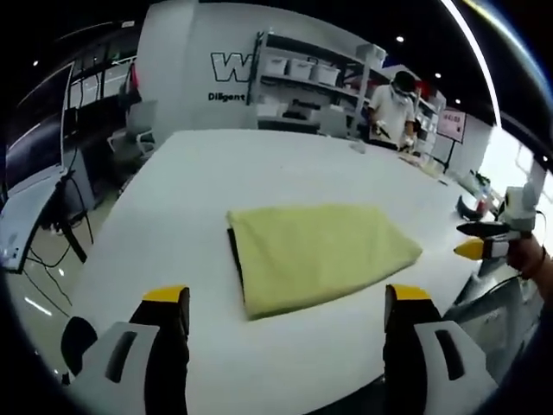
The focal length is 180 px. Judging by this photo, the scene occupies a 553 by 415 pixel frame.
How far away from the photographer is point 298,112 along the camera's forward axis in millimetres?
2210

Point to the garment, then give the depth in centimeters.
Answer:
[320, 253], 30.2 centimeters

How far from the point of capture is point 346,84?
87.83 inches

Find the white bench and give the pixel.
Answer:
(285,164)

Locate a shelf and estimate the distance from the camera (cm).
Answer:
(301, 82), 201.7 cm

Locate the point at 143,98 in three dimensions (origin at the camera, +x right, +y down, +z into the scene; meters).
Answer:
(-1.771, -1.397, 1.538)

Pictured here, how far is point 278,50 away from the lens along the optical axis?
1.98 m

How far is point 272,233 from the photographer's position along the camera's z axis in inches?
12.82

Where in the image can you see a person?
[389, 108]

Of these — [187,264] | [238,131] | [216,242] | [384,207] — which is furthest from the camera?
[238,131]

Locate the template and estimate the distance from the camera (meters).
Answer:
[232,243], 0.296 meters

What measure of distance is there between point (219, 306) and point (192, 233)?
149 millimetres

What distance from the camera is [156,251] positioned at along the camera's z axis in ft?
0.81

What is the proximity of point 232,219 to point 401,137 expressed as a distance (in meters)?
1.76

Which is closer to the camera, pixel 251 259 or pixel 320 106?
pixel 251 259

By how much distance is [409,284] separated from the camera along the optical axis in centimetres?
25.6

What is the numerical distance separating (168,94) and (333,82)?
7.074ft

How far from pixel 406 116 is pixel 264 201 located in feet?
5.66

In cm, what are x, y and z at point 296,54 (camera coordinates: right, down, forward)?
(24.7, -236.7, 208.7)

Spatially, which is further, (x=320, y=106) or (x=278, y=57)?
(x=320, y=106)

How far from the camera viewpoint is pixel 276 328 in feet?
0.62

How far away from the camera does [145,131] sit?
4.827ft
